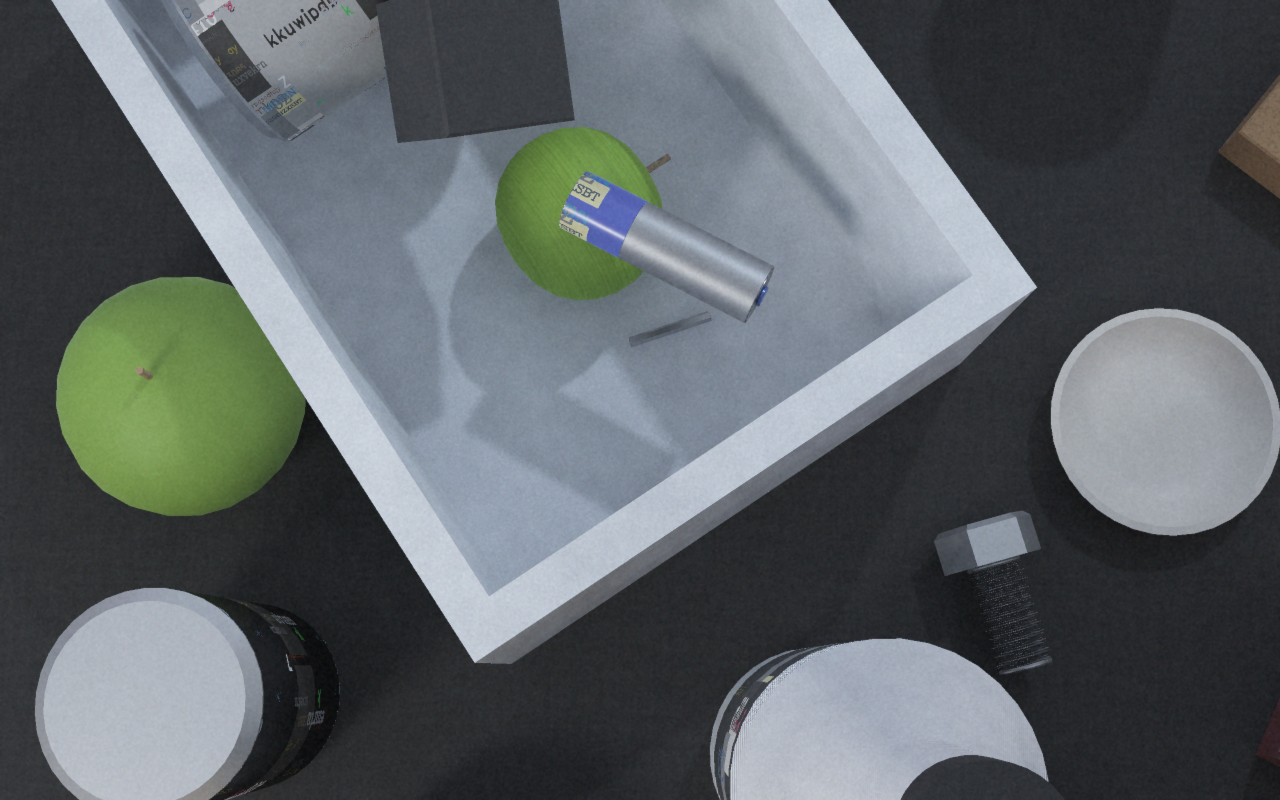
The can at 183,697 has a depth from the camera of 0.452m.
The z-distance from the camera to the bowl at 1165,421 is 0.583m.
The real-world distance between the battery at 666,246 and the can at 183,697 is approximately 0.203m.
Ranking the battery at 666,246 and the spot at 367,97 by depth, the farther comes out as the spot at 367,97.
In the depth comparison of the spot at 554,70 and the spot at 470,190, the closer one is the spot at 554,70.
The distance between the lens and the bolt at 999,582 is 0.555m.
From the viewpoint of this photo, the spot at 1278,101 is 0.583m away.
For the spot at 468,6 versus the spot at 1157,209, closer to the camera is the spot at 468,6.
